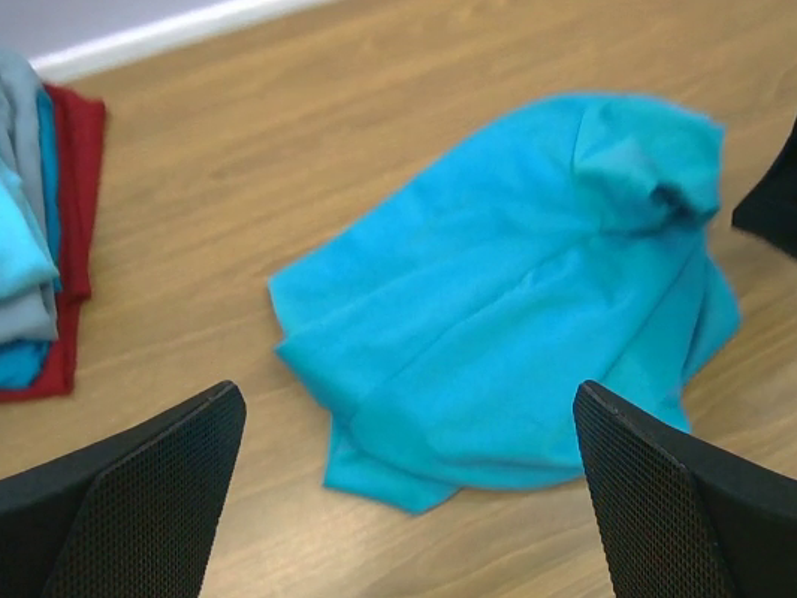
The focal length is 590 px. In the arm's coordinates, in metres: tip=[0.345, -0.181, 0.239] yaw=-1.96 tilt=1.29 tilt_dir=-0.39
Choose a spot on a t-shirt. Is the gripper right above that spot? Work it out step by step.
T-shirt: pixel (515, 286)
Spot straight below the gripper: (422, 500)
Gap right in the picture ≈ 0.055 m
Gap up in the picture ≈ 0.116 m
Picture right, in the arm's axes = (cos(yaw), sin(yaw)) = (cos(-1.96), sin(-1.96)) = (-0.379, -0.925)
Picture up, in the arm's axes = (-sin(yaw), cos(yaw)) = (0.925, -0.379)
Move = gap right × picture right + gap up × picture up = 0.055 × (-0.379, -0.925) + 0.116 × (0.925, -0.379) = (0.086, -0.095) m
New position = tip + move = (0.345, -0.181) + (0.086, -0.095) = (0.431, -0.276) m
Length of the move = √(0.086² + (-0.095)²) = 0.128 m
Lined up (within 0.02 m)? 0.128 ≥ 0.02, so no
